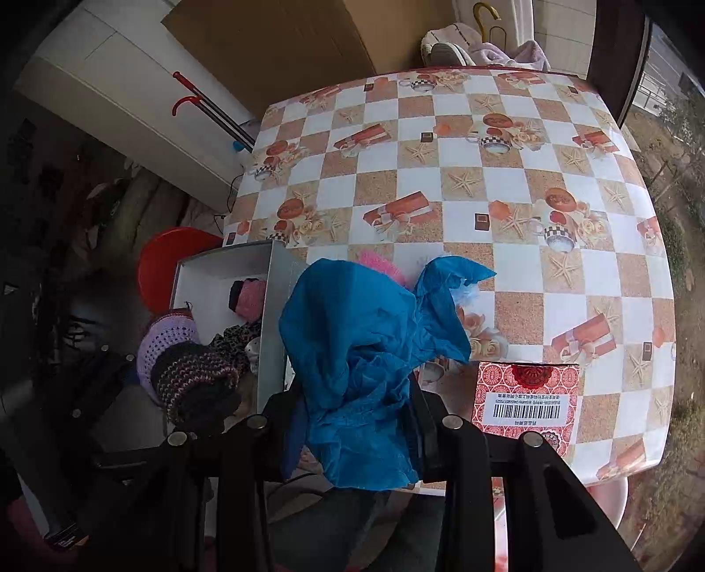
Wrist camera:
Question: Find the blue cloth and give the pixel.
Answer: [352, 352]

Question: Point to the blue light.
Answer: can't see any blue light

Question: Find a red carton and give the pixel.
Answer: [526, 404]

